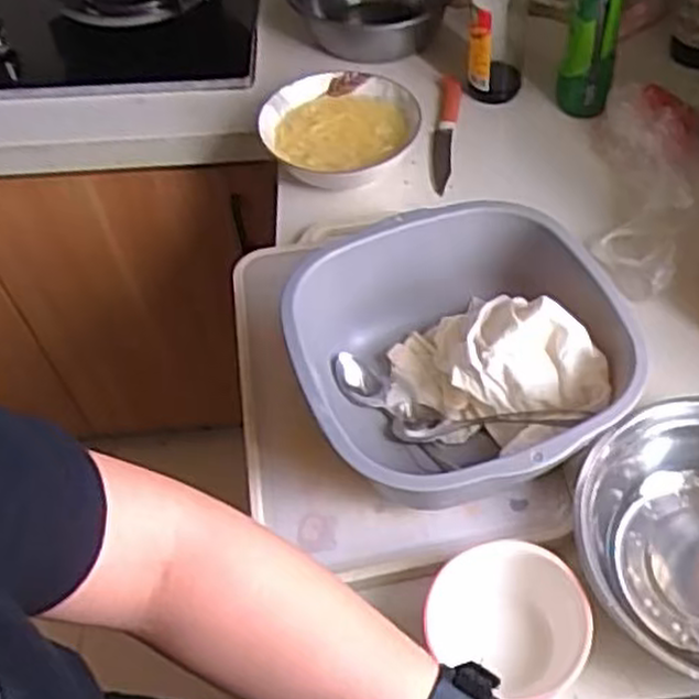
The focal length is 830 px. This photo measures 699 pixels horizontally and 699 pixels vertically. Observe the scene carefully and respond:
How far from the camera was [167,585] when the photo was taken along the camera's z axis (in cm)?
37.3

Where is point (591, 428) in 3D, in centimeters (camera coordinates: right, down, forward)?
(17.2, 5.6, 56.8)

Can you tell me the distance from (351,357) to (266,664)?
0.368 meters

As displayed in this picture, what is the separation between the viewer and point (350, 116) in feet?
2.972

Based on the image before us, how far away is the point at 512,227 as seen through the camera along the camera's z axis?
0.712 metres

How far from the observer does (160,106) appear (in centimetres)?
99.7

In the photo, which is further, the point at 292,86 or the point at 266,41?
the point at 266,41

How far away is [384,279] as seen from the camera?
0.736 meters

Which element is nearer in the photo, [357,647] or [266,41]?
[357,647]

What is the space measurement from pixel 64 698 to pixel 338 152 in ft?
2.166

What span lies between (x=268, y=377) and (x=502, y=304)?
0.218 metres

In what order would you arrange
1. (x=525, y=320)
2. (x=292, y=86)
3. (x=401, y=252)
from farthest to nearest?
1. (x=292, y=86)
2. (x=401, y=252)
3. (x=525, y=320)

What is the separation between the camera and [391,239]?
2.334 feet

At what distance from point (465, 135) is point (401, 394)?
1.285 feet

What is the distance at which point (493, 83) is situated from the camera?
3.208ft

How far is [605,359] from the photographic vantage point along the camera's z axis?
25.51 inches

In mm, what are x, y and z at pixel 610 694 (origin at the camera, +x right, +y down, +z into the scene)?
(191, 251, 583)

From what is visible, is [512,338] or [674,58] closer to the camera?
[512,338]

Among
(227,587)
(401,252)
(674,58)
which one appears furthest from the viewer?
(674,58)

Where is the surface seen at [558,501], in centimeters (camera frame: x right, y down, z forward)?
(17.2, 12.4, 66.0)

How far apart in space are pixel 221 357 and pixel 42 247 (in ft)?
0.946

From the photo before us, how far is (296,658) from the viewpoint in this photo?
382mm

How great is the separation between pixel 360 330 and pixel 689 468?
0.309 m
